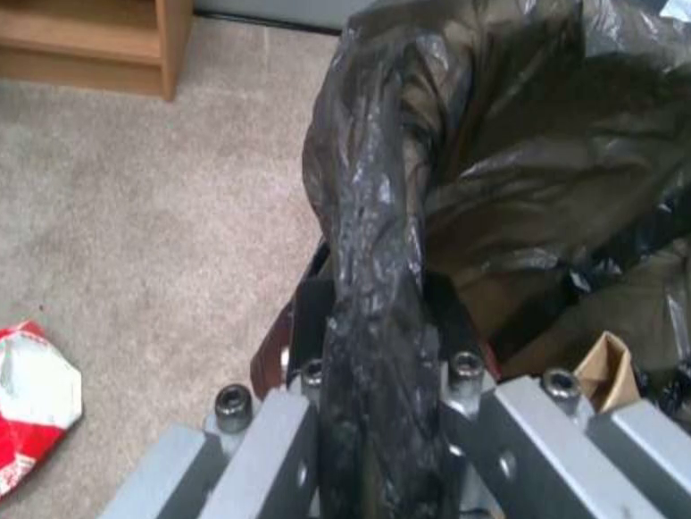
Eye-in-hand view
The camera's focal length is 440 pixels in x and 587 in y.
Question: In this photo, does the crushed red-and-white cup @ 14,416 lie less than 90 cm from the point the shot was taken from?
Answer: Yes

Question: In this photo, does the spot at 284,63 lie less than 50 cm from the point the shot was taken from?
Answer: No

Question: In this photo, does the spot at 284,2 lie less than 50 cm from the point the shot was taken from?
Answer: No

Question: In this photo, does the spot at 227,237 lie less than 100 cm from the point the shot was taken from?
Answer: Yes

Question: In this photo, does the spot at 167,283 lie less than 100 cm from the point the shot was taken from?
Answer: Yes

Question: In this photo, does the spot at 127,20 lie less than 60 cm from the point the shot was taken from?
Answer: No

